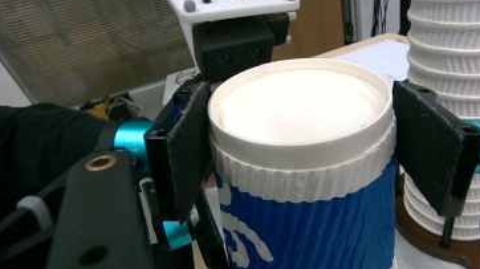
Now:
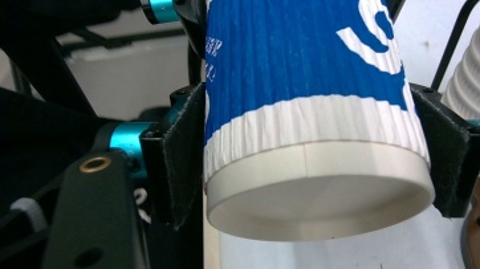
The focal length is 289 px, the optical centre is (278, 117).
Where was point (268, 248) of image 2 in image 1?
out of view
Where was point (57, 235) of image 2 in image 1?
on the gripper
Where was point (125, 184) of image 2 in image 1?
on the gripper
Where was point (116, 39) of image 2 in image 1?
hidden
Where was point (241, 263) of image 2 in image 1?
out of view
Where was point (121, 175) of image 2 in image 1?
on the gripper
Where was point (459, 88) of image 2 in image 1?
hidden
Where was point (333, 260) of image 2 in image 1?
out of view
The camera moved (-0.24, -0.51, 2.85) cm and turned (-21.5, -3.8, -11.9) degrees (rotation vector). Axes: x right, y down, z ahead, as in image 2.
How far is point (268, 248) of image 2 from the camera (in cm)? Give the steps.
In image 1: out of view, so can't triangulate
Depth ≈ 21.3 cm
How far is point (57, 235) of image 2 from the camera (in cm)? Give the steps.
In image 1: it moves with the camera, so can't triangulate
Depth ≈ 4.9 cm
